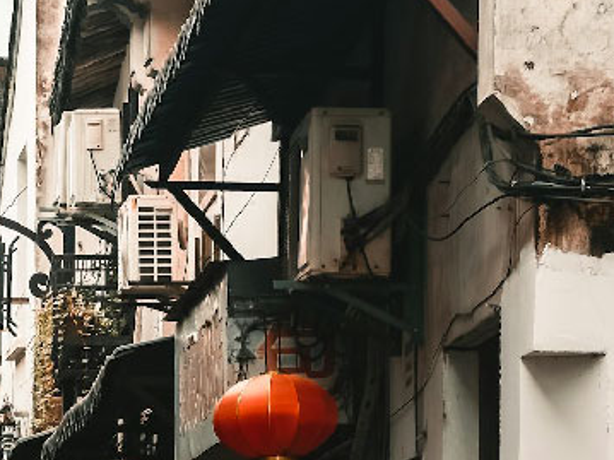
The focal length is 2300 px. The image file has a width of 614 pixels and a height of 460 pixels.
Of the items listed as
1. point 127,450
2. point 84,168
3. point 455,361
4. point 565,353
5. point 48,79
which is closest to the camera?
point 565,353

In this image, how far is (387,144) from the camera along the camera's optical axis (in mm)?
13659

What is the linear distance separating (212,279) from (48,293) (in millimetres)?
13653

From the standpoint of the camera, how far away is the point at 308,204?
1355cm

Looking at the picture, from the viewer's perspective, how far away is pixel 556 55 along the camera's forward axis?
11222 millimetres

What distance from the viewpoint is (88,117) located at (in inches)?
1136

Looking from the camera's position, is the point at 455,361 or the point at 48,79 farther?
the point at 48,79

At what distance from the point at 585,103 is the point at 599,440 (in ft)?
5.30

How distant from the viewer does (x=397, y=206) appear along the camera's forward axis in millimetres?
13906

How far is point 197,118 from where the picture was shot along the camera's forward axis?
1581 cm

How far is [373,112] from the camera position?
13.7 meters

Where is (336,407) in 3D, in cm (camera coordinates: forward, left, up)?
(1466, -18, -113)

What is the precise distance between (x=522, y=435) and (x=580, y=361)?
0.45m

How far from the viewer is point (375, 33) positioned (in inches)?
587

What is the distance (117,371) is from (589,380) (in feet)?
33.0

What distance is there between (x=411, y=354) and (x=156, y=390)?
7893mm

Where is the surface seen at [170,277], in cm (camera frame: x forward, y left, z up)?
(2370, 141, -49)

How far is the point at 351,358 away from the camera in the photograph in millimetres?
15863

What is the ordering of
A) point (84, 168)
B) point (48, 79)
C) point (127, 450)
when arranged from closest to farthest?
point (127, 450) < point (84, 168) < point (48, 79)

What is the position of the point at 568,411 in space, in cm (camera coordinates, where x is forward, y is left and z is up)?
(1131, -126, -88)

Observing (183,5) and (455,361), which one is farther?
(183,5)

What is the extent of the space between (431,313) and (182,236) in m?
11.5
